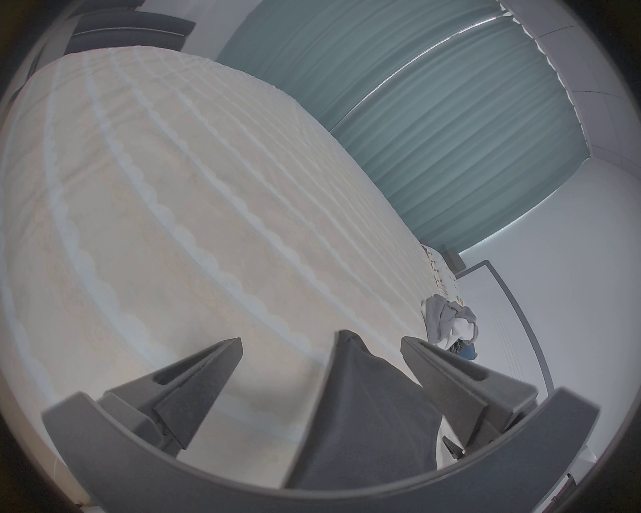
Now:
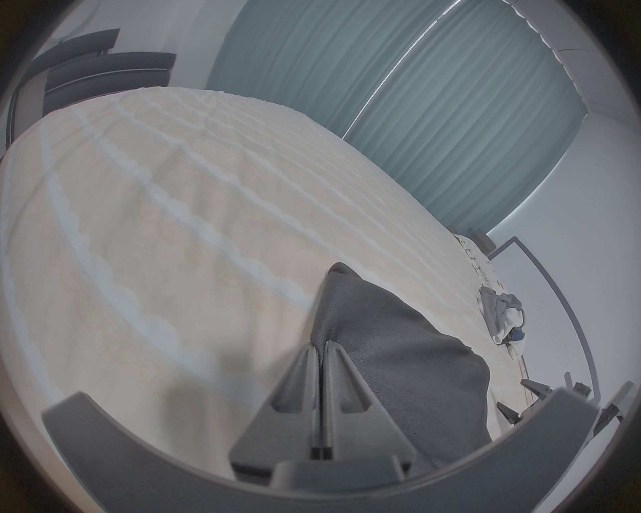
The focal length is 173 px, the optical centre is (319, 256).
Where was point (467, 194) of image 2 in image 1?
[445, 209]
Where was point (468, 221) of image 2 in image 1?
[443, 238]
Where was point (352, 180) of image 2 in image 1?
[290, 140]
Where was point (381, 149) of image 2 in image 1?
[367, 147]
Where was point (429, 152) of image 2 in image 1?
[414, 160]
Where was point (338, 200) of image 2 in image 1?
[245, 138]
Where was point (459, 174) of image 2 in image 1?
[440, 188]
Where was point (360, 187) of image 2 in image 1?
[296, 148]
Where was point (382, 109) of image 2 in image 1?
[376, 109]
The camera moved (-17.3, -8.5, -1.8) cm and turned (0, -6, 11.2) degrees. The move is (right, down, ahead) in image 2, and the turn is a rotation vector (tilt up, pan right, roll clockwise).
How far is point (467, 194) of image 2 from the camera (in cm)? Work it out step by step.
Match in image 1: (445, 209)
Lens distortion: too large to triangulate
Estimated depth ≈ 124.8 cm
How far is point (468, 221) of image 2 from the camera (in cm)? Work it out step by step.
Match in image 1: (443, 238)
Lens distortion: too large to triangulate
Estimated depth ≈ 138.7 cm
